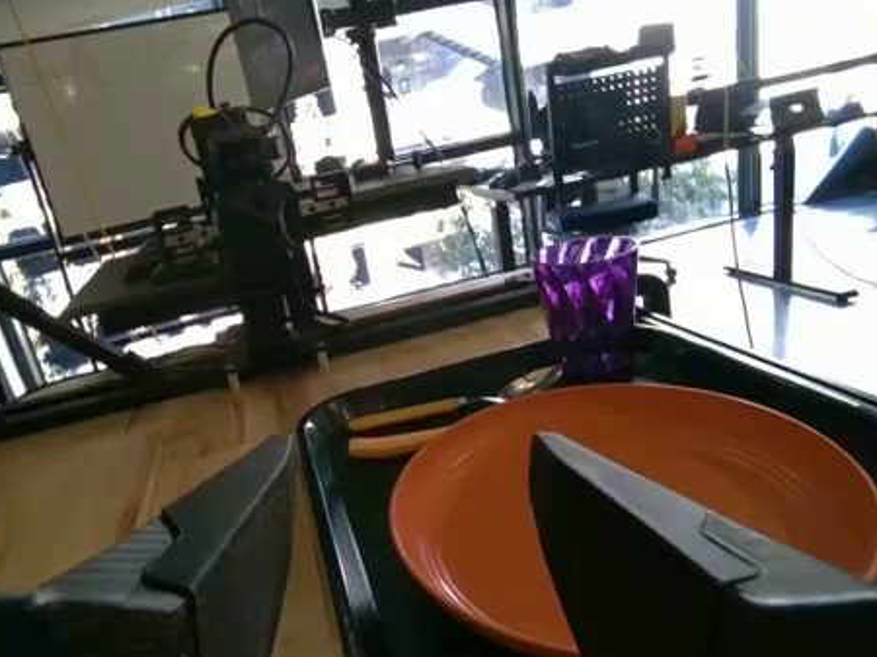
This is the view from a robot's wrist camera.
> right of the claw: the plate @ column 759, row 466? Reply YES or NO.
YES
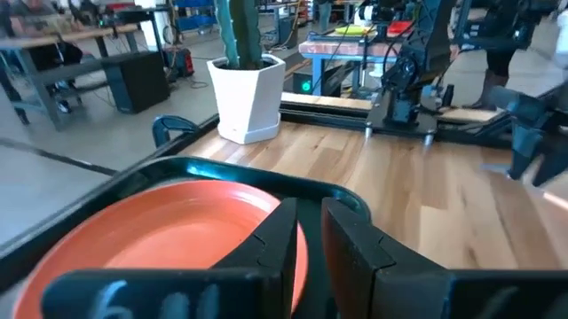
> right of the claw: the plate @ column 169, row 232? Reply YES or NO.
NO
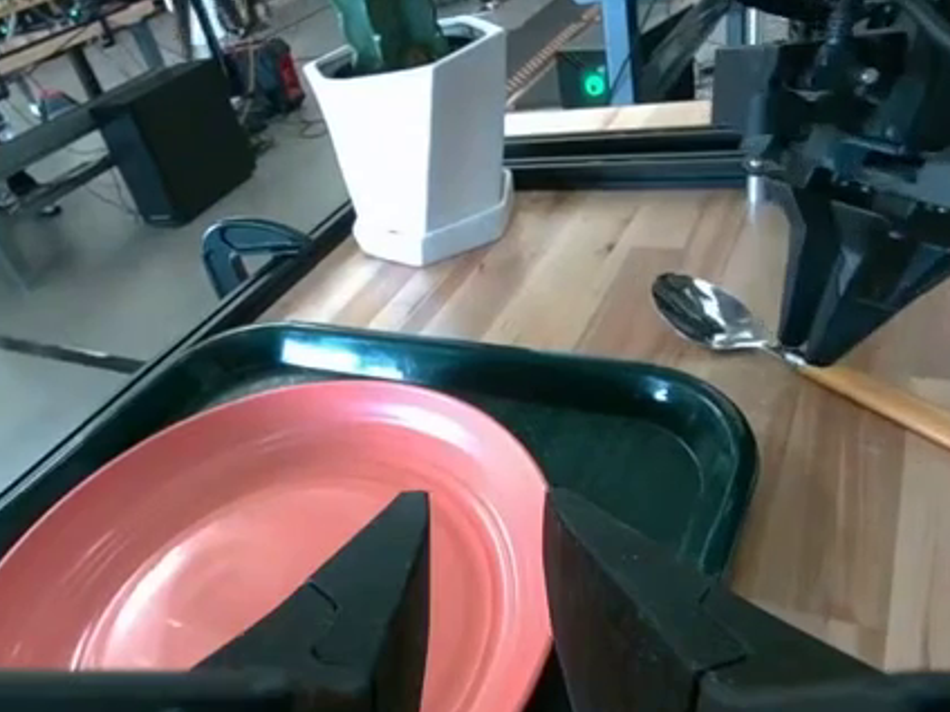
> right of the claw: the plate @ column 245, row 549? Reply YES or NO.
NO
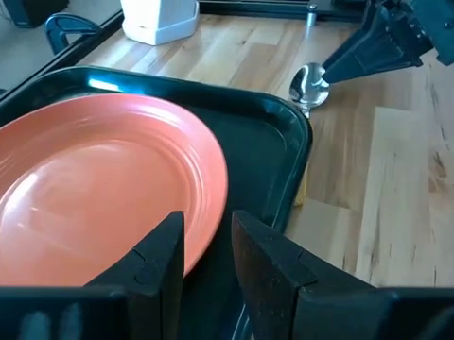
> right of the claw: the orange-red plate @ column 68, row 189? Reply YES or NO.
NO
